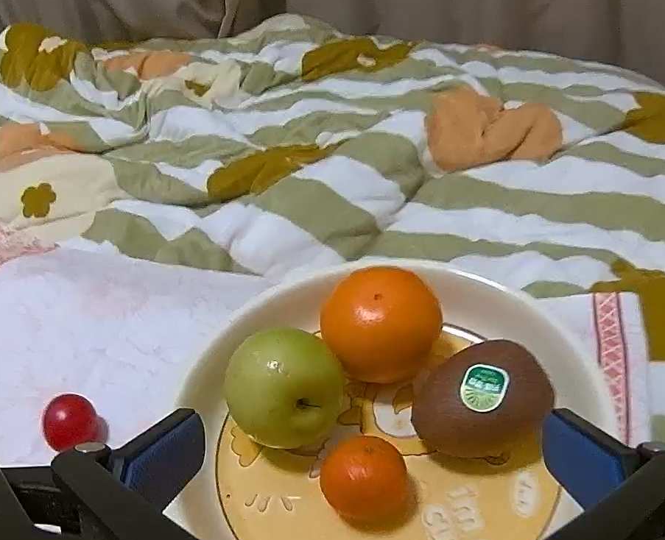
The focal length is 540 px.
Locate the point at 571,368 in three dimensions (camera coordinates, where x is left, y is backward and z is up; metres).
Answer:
(-0.112, -0.239, -0.046)

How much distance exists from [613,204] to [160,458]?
0.694 meters

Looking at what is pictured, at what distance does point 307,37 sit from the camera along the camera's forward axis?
1.179m

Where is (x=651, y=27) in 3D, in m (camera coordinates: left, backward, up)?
(-0.760, -1.076, 0.599)

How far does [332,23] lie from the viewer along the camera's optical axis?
1342 mm

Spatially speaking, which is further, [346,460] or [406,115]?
[406,115]

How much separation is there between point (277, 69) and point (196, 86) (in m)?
0.170

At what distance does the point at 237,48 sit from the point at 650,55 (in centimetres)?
100.3

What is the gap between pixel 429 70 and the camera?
39.60 inches

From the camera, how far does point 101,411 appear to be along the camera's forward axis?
28.5cm

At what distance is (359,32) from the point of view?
1.349 metres

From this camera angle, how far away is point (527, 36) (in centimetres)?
120.5

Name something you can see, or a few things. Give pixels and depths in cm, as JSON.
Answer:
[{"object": "cream plate", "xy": [514, 318], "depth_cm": 27.0}]

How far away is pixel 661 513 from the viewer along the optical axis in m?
0.067

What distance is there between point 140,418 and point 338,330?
12.1cm

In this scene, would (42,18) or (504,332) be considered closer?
(504,332)

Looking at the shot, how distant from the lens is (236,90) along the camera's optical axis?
3.459 ft

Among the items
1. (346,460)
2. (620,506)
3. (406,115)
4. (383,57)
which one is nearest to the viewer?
(620,506)
